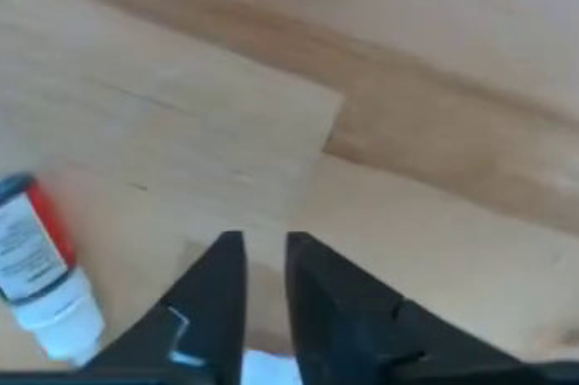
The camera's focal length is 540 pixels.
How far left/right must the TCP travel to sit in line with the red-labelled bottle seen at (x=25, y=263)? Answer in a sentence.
The side-to-side move that centers the gripper on the red-labelled bottle seen at (x=25, y=263) is 5.2 cm to the left.

